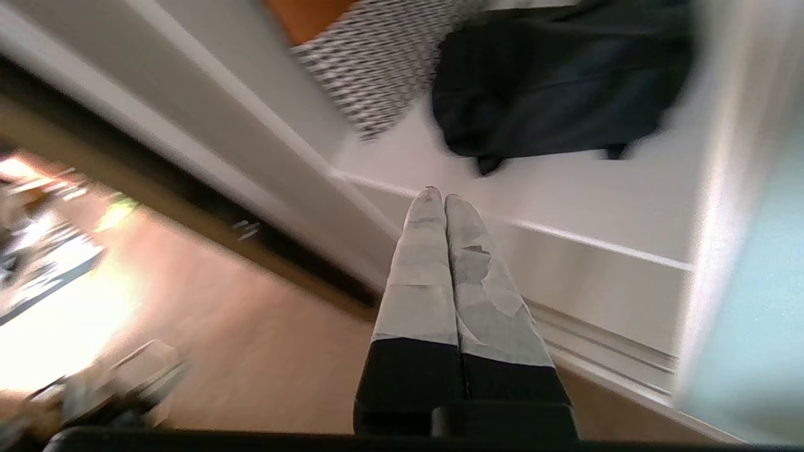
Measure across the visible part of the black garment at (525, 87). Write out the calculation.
True span ≈ 32.5 cm
Endpoints: (432, 98), (689, 68)
Span in the image = √((689 - 432)² + (98 - 68)²) = 259 px
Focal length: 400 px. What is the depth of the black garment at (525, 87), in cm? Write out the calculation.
Depth = focal length · true span / span in the image = 400 · 32.5 / 259 = 50.2 cm
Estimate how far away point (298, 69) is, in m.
0.68
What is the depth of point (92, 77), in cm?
55.2
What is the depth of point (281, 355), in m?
1.32
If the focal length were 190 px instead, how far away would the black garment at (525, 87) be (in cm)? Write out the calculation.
Depth = focal length · true span / span in the image = 190 · 32.5 / 259 = 23.8 cm
